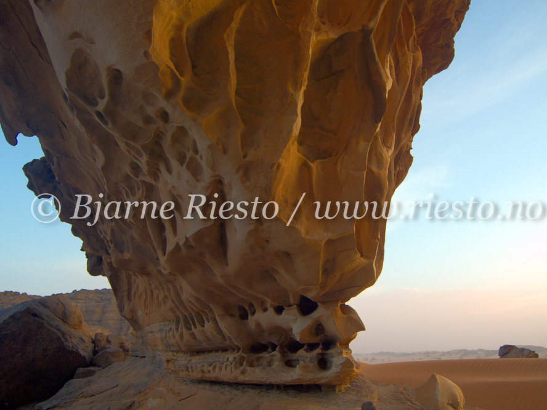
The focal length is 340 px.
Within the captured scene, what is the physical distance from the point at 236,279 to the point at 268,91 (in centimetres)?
201

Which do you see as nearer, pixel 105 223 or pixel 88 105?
pixel 88 105

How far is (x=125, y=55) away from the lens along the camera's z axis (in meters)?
2.77

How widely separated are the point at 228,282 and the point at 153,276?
270 cm

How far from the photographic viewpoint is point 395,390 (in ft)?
15.6

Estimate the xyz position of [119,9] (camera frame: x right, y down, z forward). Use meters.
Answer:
(-1.14, -1.45, 2.62)

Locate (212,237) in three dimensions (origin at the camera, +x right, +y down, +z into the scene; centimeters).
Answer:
(-63, 34, 365)

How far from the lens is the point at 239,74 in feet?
9.44

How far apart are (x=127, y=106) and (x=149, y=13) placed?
957 millimetres

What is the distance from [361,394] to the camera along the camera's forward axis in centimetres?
410

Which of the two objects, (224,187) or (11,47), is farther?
(11,47)

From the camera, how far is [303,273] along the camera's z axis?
3524 millimetres

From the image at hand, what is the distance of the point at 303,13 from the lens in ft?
8.80

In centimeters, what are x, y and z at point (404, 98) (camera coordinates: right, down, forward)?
(177, -144, 461)

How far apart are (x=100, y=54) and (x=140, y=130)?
0.74 meters

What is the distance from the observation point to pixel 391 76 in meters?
3.96

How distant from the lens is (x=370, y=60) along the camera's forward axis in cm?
325

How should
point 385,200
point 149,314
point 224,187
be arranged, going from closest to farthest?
point 224,187 → point 385,200 → point 149,314

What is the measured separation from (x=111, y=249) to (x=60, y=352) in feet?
8.30

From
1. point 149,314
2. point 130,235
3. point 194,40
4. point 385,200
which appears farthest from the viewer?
point 149,314

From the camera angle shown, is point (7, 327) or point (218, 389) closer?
point (218, 389)

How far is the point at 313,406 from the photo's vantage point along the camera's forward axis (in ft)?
11.8

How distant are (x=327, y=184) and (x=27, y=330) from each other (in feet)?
21.0
